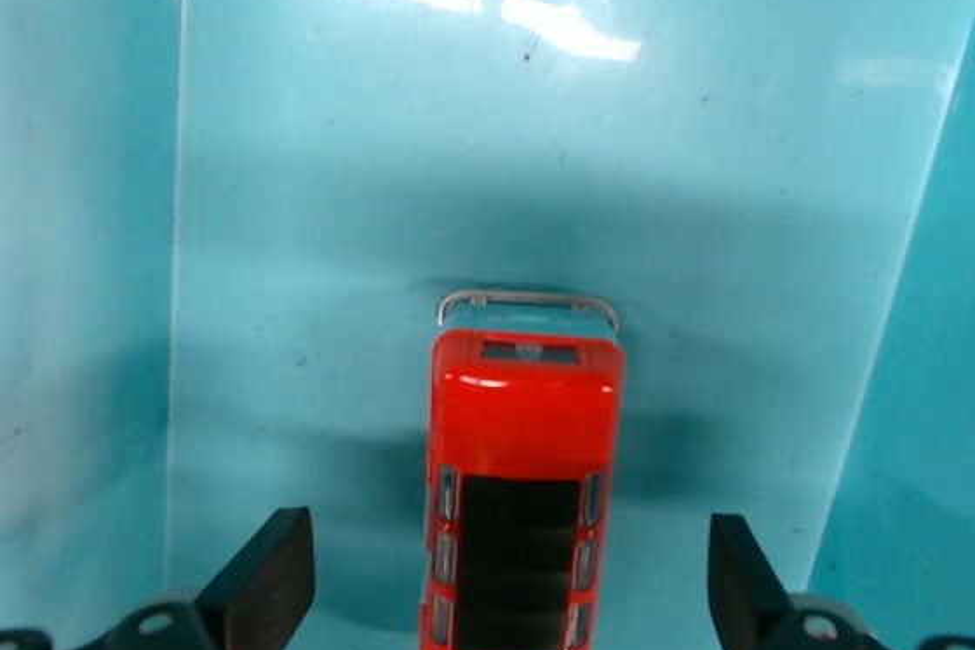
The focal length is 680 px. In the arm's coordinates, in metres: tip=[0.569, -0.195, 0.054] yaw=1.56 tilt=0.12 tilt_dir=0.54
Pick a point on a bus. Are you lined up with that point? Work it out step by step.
Bus: at (524, 457)
Where the gripper would land: (517, 530)
Error right in the image ≈ 0.002 m
Error up in the image ≈ 0.022 m
Image right, in the arm's axes = (cos(yaw), sin(yaw)) = (cos(1.56), sin(1.56)) = (0.011, 1.000)
Image up, in the arm's axes = (-sin(yaw), cos(yaw)) = (-1.000, 0.011)
Move = error right * image right + error up * image up = 0.002 * (0.011, 1.000) + 0.022 * (-1.000, 0.011) = (-0.022, 0.002) m
Target = tip + move = (0.569, -0.195) + (-0.022, 0.002) = (0.547, -0.193) m
Distance to move = sqrt((-0.022)^2 + 0.002^2) = 0.022 m
Lined up (within 0.02 m)? 0.022 >= 0.02, so no
